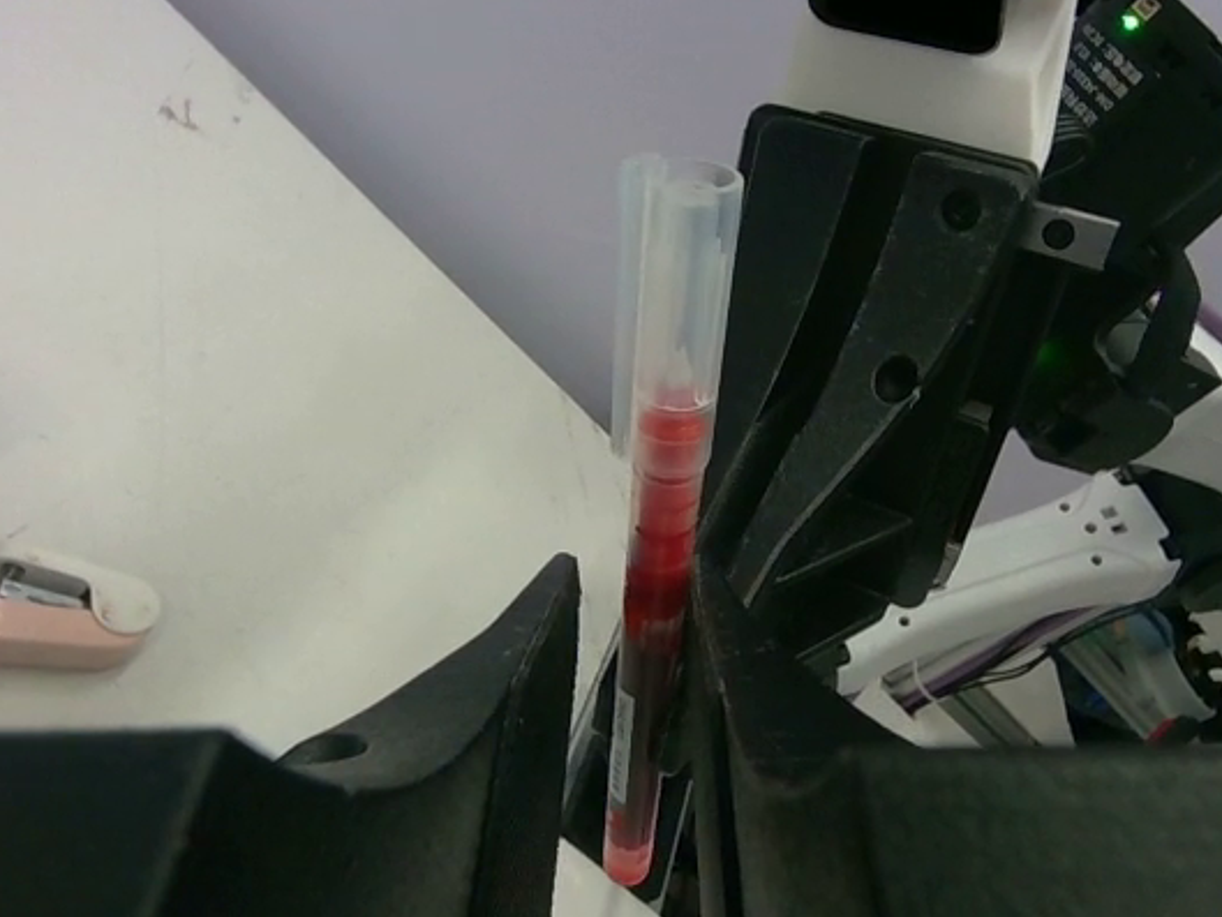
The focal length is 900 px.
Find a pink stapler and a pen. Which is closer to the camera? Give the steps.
Pink stapler: pixel (54, 610), depth ≈ 34.2 cm
Pen: pixel (682, 206), depth ≈ 9.9 cm
Compare the depths: 9.9 < 34.2
Closer to the camera: pen
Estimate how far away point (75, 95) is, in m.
0.535
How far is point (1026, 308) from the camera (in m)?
0.190
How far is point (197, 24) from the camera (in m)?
0.700
